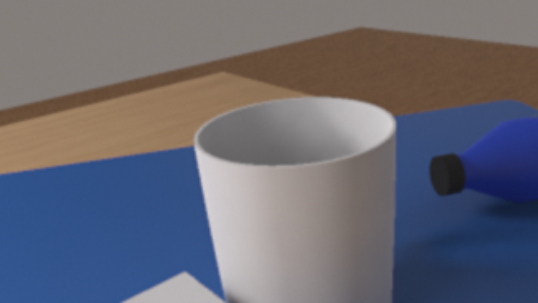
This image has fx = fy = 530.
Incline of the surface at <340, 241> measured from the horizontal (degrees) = 89 deg
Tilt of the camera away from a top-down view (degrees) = 69 deg
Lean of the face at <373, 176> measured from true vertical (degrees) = 0 deg
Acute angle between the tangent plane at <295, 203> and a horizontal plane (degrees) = 89 deg
